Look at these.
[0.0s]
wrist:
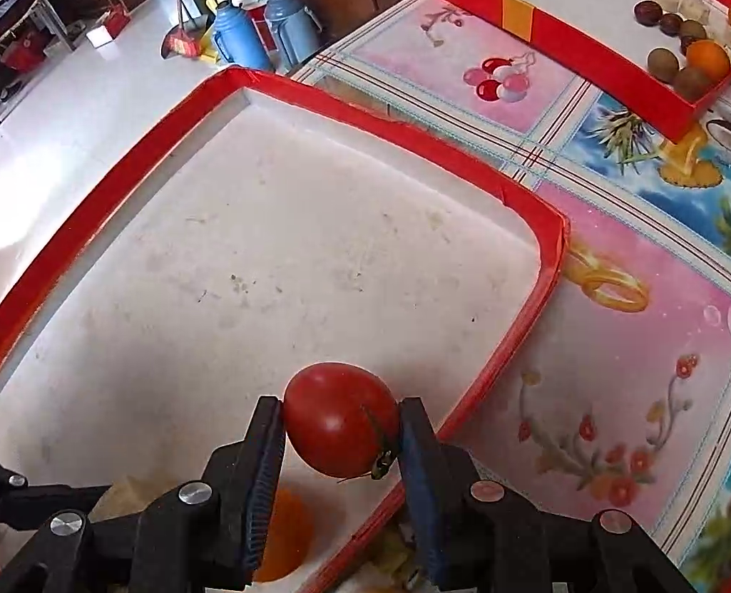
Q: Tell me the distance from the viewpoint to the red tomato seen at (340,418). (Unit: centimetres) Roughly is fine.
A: 10
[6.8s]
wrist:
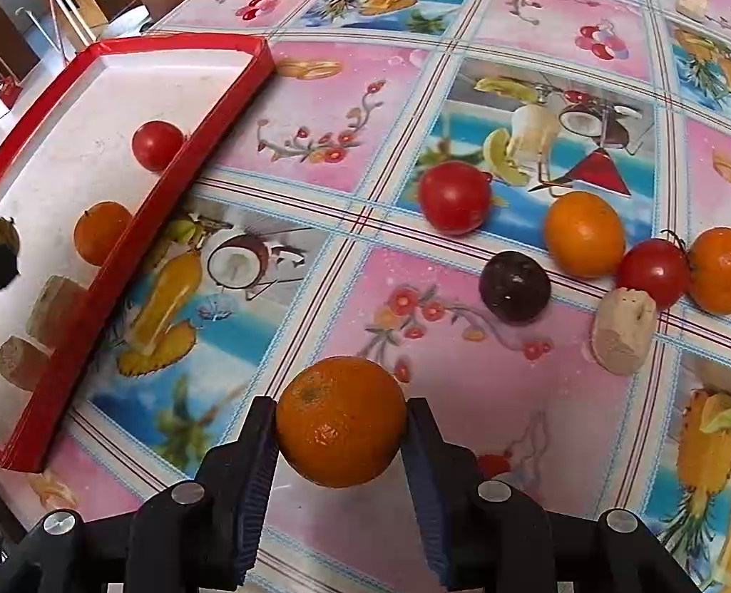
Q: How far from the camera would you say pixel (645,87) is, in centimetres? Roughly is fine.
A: 21
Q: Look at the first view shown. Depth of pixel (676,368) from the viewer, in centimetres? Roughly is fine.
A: 15
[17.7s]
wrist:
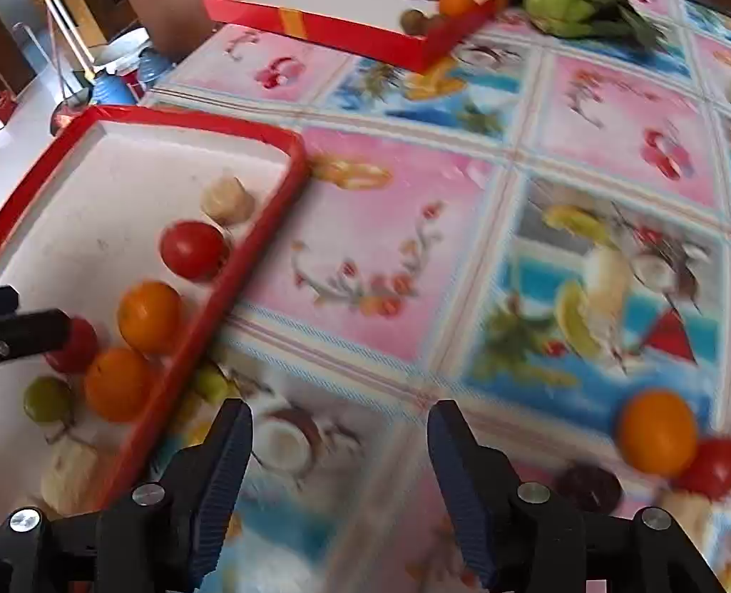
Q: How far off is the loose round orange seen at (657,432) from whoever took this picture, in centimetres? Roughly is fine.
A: 13
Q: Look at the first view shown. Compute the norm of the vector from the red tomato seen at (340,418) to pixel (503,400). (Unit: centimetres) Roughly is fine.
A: 8
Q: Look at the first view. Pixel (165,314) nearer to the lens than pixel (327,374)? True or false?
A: False.
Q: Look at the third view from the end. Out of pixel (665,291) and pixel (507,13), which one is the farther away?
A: pixel (507,13)
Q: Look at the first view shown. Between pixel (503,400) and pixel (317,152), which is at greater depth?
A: pixel (317,152)
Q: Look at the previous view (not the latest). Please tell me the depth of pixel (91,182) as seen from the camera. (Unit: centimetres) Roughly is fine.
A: 24
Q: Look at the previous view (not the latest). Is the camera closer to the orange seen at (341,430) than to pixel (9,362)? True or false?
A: True.
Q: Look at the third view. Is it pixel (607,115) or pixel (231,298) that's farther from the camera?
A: pixel (607,115)
